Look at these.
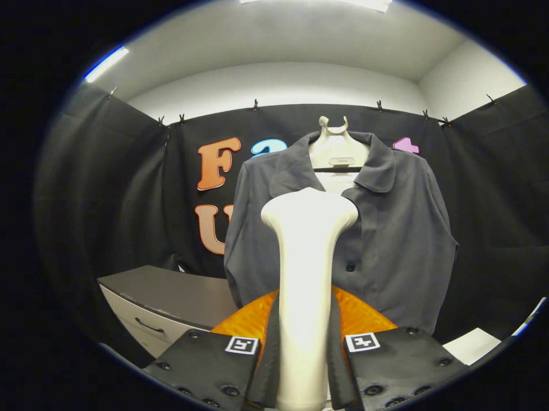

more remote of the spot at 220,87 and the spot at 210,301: the spot at 220,87
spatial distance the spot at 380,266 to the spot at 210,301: 17 inches
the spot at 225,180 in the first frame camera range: 41 inches
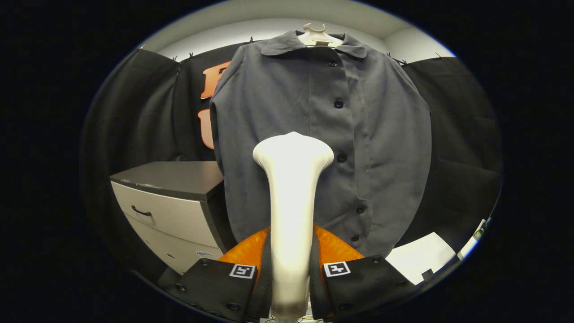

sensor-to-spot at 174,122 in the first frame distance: 46 inches
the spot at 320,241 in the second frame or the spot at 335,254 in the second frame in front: the spot at 335,254 in the second frame
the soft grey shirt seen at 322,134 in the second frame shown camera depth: 8 inches
